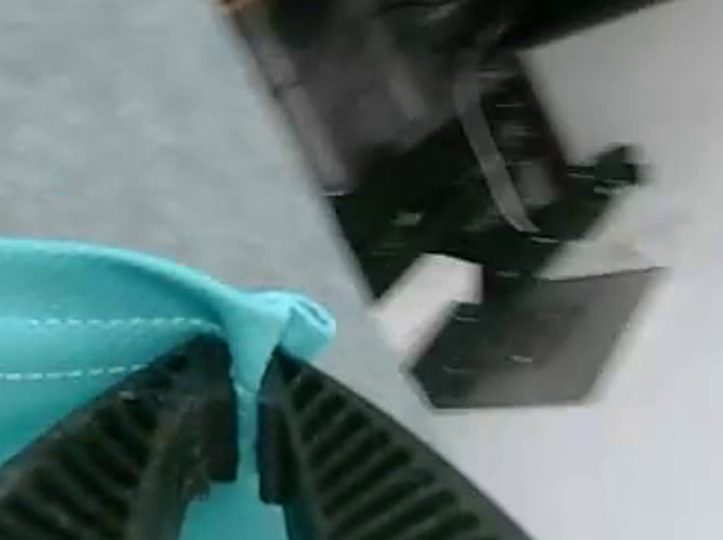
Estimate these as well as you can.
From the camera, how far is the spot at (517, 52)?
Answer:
150.5 cm
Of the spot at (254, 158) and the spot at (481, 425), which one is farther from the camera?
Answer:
The spot at (481, 425)
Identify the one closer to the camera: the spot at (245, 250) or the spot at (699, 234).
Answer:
The spot at (245, 250)
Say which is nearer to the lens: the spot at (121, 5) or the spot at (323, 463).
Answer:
The spot at (323, 463)
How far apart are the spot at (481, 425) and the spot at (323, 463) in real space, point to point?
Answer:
104.3 cm
